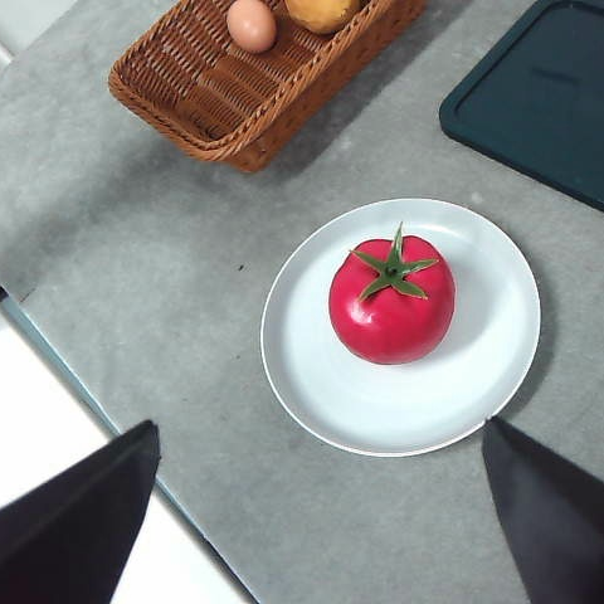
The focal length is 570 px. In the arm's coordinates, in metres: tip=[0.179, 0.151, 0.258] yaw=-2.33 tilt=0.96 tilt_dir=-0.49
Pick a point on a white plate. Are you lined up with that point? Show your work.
White plate: at (365, 408)
Where the gripper would land if lowered vertically: (464, 564)
Error right in the image ≈ -0.051 m
Error up in the image ≈ 0.092 m
Image right, in the arm's axes = (cos(yaw), sin(yaw)) = (cos(-2.33), sin(-2.33)) = (-0.688, -0.725)
Image up, in the arm's axes = (-sin(yaw), cos(yaw)) = (0.725, -0.688)
Move = error right × image right + error up × image up = -0.051 × (-0.688, -0.725) + 0.092 × (0.725, -0.688) = (0.102, -0.026) m
Target = tip + move = (0.179, 0.151) + (0.102, -0.026) = (0.281, 0.125) m
Length of the move = √(0.102² + (-0.026)²) = 0.105 m
Lined up (within 0.02 m)? 0.105 ≥ 0.02, so no
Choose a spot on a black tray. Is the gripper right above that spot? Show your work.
Black tray: at (592, 97)
Where the gripper would land if lowered vertically: (464, 564)
Error right in the image ≈ 0.128 m
Error up in the image ≈ 0.304 m
Image right, in the arm's axes = (cos(yaw), sin(yaw)) = (cos(-2.33), sin(-2.33)) = (-0.688, -0.725)
Image up, in the arm's axes = (-sin(yaw), cos(yaw)) = (0.725, -0.688)
Move = error right × image right + error up × image up = 0.128 × (-0.688, -0.725) + 0.304 × (0.725, -0.688) = (0.132, -0.302) m
Target = tip + move = (0.179, 0.151) + (0.132, -0.302) = (0.311, -0.151) m
Length of the move = √(0.132² + (-0.302)²) = 0.330 m
Lined up (within 0.02 m)? 0.330 ≥ 0.02, so no
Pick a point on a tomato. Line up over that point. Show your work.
Tomato: at (393, 290)
Where the gripper would land if lowered vertically: (464, 564)
Error right in the image ≈ -0.016 m
Error up in the image ≈ 0.138 m
Image right, in the arm's axes = (cos(yaw), sin(yaw)) = (cos(-2.33), sin(-2.33)) = (-0.688, -0.725)
Image up, in the arm's axes = (-sin(yaw), cos(yaw)) = (0.725, -0.688)
Move = error right × image right + error up × image up = -0.016 × (-0.688, -0.725) + 0.138 × (0.725, -0.688) = (0.111, -0.083) m
Target = tip + move = (0.179, 0.151) + (0.111, -0.083) = (0.290, 0.068) m
Length of the move = √(0.111² + (-0.083)²) = 0.139 m
Already lined up (within 0.02 m)? 0.139 ≥ 0.02, so no
